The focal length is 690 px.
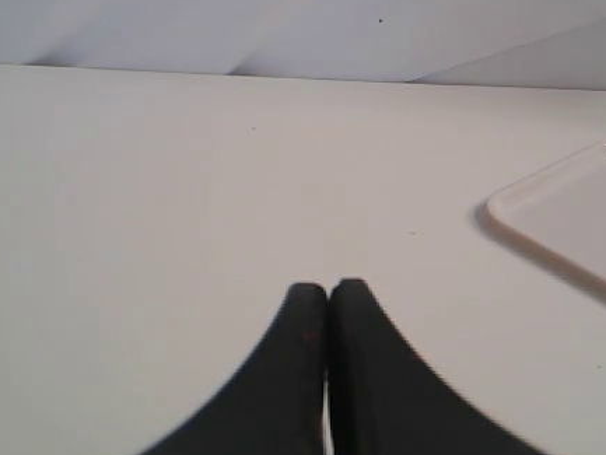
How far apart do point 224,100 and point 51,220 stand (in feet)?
0.739

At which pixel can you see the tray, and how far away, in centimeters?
(547, 214), 49.3 centimeters

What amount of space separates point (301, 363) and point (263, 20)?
23.40 inches

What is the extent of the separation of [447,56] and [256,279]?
0.355 m

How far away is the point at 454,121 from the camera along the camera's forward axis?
2.017 feet

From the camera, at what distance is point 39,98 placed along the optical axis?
2.075ft

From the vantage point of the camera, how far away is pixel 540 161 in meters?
0.558

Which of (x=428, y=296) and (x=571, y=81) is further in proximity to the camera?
(x=571, y=81)

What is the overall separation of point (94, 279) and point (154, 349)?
0.243ft

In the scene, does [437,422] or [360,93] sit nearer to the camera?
[437,422]

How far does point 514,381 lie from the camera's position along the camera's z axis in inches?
14.31

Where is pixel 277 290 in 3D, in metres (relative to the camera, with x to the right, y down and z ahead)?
(-0.015, 0.038, 0.419)

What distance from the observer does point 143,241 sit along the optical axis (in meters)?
0.457

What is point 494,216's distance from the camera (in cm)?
48.2

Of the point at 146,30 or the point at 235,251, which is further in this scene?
the point at 146,30

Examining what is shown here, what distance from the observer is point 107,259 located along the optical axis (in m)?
0.439

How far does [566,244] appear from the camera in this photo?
0.464 metres

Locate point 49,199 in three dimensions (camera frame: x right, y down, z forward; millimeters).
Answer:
(-179, -20, 495)
